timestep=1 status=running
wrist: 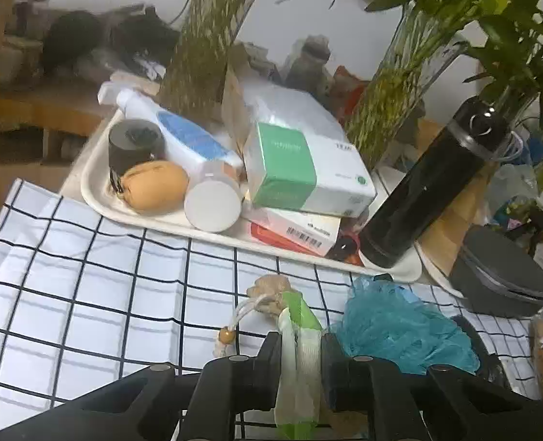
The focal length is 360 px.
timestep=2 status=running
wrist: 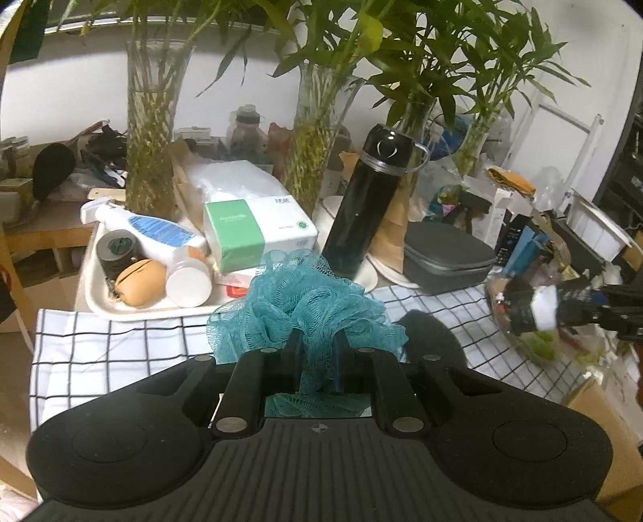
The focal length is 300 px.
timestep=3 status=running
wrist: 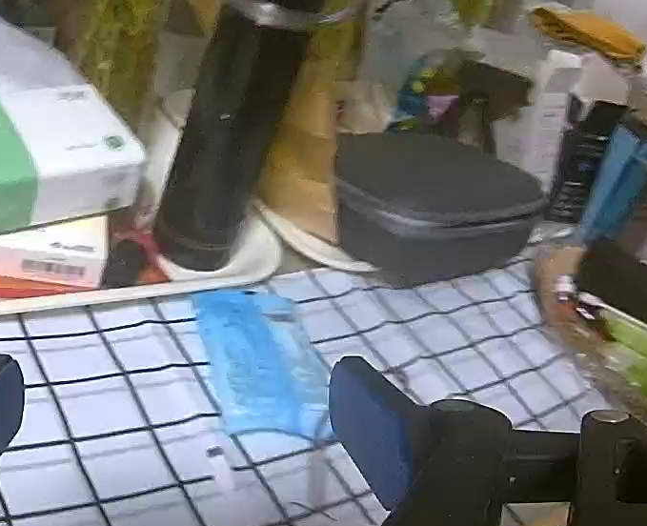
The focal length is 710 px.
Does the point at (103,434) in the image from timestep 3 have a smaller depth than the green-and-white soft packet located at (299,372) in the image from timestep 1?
nope
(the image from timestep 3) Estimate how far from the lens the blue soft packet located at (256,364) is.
17.2 inches
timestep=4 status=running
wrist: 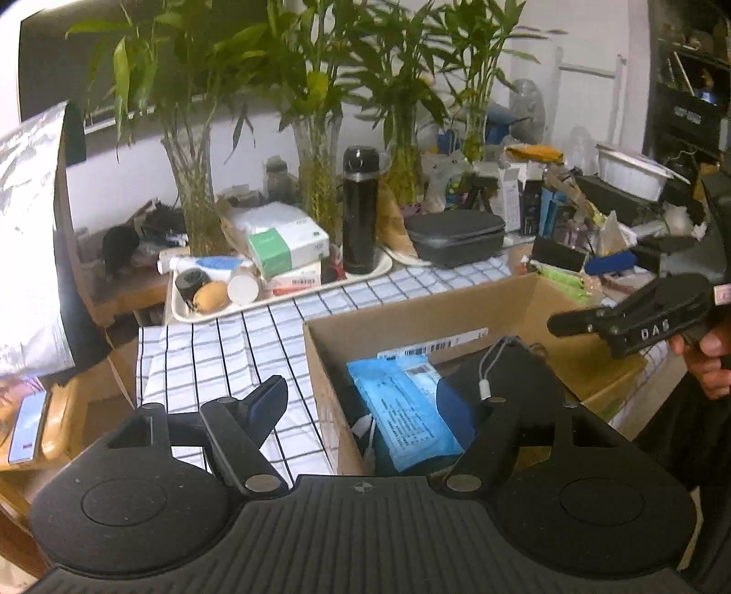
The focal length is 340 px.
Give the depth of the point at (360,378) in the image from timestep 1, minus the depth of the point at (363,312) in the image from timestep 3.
-17.9 inches
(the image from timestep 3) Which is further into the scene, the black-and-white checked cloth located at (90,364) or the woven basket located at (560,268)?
the woven basket
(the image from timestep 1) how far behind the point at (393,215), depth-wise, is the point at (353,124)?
3.1 inches
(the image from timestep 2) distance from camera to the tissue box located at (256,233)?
14.1 inches
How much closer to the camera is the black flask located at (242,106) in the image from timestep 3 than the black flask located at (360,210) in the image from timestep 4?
5.6 inches
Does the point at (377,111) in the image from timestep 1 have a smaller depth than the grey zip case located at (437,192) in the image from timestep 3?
yep
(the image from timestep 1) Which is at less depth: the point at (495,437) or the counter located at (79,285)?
the point at (495,437)
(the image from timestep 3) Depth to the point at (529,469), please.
3.8 inches
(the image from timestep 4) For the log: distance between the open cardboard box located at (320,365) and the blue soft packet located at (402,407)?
2.9 inches
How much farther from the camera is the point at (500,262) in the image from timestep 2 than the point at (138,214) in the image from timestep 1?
13.1 inches
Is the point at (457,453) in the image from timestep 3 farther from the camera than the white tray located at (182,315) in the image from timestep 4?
nope
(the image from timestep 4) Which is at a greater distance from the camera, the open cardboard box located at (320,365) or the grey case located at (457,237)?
the grey case
